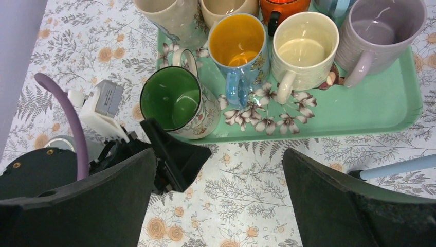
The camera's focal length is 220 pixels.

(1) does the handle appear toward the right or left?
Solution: Right.
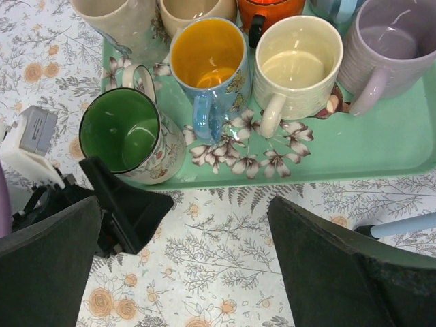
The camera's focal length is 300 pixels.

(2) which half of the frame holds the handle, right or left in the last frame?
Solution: Right.
